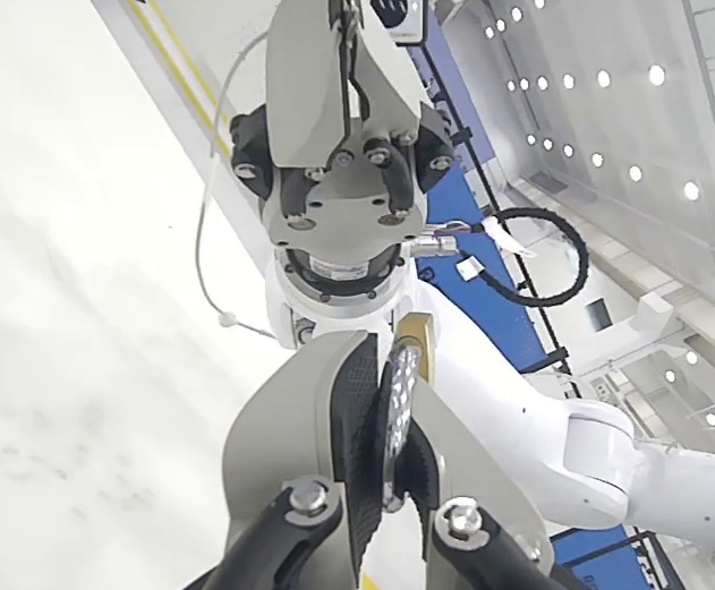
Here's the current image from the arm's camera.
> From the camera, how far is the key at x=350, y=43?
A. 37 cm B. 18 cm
B
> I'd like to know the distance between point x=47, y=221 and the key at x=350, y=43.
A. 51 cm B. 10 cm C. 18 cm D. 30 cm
D
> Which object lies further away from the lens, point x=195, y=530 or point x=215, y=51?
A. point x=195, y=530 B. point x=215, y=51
B
